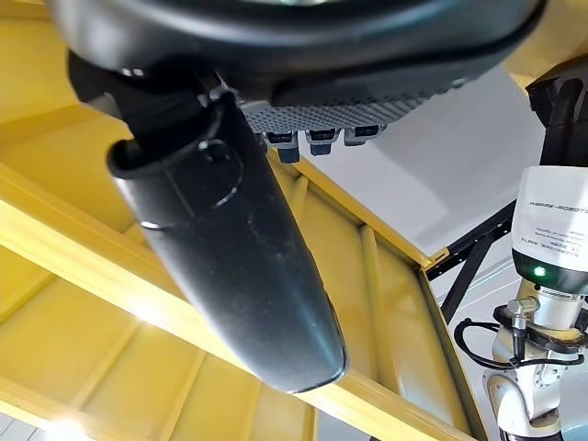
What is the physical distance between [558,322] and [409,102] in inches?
15.15

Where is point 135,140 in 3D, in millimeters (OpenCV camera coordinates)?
(-29, -16, 51)

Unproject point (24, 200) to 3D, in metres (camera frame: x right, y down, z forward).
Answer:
(-0.171, -0.017, 0.176)

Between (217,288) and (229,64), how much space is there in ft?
0.145

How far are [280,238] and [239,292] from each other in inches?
0.61

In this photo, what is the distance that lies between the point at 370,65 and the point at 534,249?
0.330m

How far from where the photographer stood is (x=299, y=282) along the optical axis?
0.220ft

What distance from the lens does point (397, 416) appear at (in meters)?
0.269

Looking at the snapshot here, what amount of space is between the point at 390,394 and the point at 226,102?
0.318 m

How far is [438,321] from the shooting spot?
535 millimetres

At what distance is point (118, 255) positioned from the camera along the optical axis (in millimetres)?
195

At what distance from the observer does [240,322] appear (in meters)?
0.067

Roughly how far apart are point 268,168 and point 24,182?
0.683 feet

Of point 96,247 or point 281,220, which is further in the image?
point 96,247

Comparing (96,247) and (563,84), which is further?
(563,84)

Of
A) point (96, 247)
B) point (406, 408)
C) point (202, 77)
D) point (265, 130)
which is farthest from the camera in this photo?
point (406, 408)

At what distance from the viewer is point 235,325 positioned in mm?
67

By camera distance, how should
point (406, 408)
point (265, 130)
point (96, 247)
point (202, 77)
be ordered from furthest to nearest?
point (406, 408), point (96, 247), point (265, 130), point (202, 77)

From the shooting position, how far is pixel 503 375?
0.353 m

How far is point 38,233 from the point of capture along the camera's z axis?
0.180m

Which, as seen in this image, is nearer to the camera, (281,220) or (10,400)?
(281,220)

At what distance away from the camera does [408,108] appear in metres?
0.065

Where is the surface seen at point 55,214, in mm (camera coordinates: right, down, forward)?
(-157, -8, 183)
